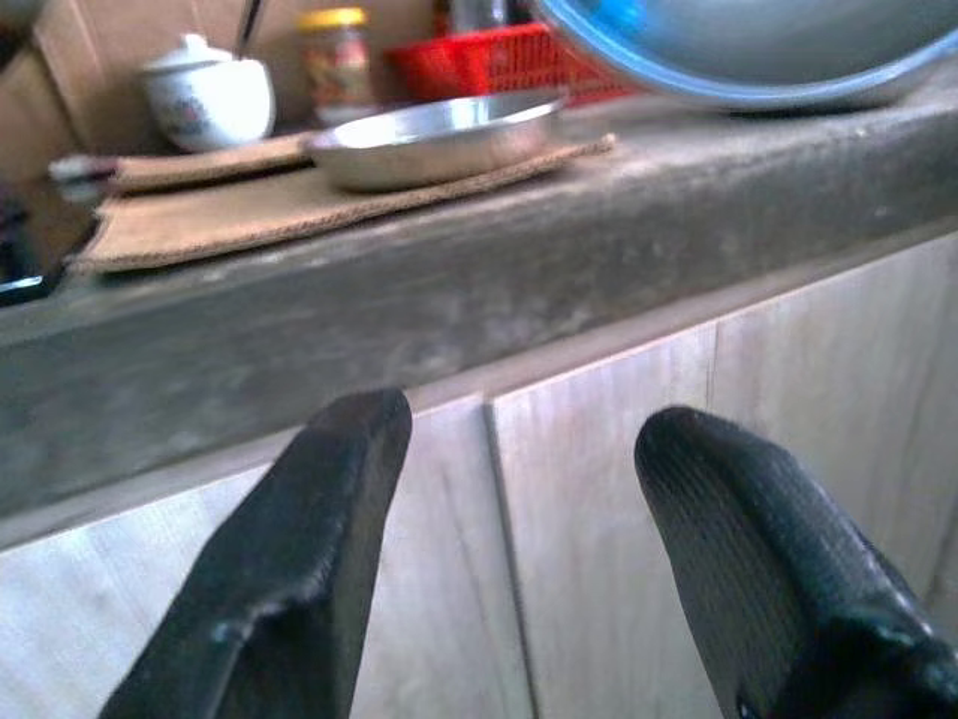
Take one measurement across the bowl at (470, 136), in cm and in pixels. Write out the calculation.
Real size ≈ 13.6 cm
Opposite edges: (318, 164), (557, 121)
Size in pixels = √((557 − 318)² + (164 − 121)²) = 243 px
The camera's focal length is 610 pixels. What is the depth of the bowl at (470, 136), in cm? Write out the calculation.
Distance = focal length × real size ÷ size in pixels = 610 × 13.6 ÷ 243 = 34.1 cm
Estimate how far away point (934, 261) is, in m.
0.421
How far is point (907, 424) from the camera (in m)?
0.489
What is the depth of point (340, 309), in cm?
27.5
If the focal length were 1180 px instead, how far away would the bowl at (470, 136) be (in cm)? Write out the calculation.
Distance = focal length × real size ÷ size in pixels = 1180 × 13.6 ÷ 243 = 66.0 cm
